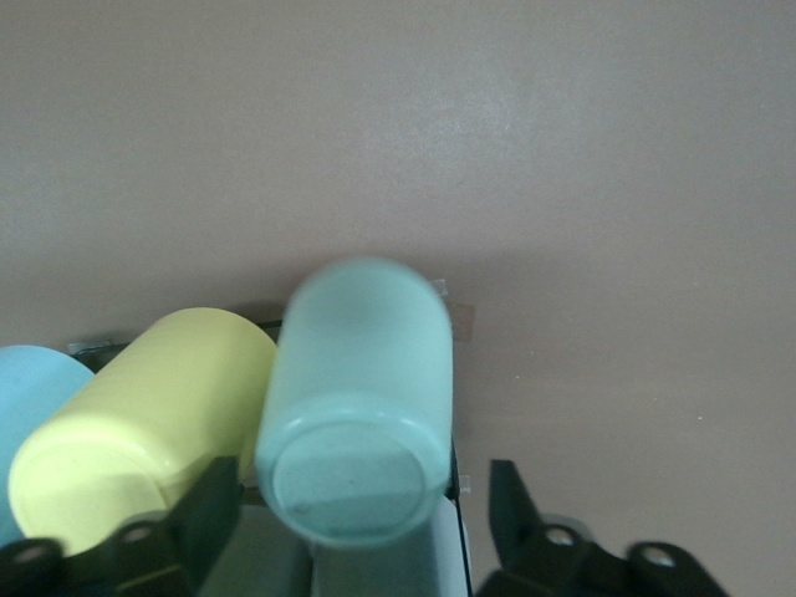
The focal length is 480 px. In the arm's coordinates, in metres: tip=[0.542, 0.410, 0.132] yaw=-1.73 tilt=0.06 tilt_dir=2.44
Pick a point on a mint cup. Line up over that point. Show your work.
Mint cup: pixel (360, 399)
Going straight down, the gripper lands at: (369, 475)
Gap right in the image: about 0.000 m
Gap up in the image: about 0.036 m
Image right, in the arm's axes = (cos(yaw), sin(yaw)) = (cos(-1.73), sin(-1.73)) = (-0.159, -0.987)
Image up, in the arm's axes = (-sin(yaw), cos(yaw)) = (0.987, -0.159)
Move = gap right * image right + gap up * image up = 0.000 * (-0.159, -0.987) + 0.036 * (0.987, -0.159) = (0.036, -0.006) m
Goal = tip + move = (0.542, 0.410) + (0.036, -0.006) = (0.578, 0.404) m
Distance to move = sqrt(0.036^2 + (-0.006)^2) = 0.036 m
Lined up before moving (within 0.02 m)? 0.036 >= 0.02, so no
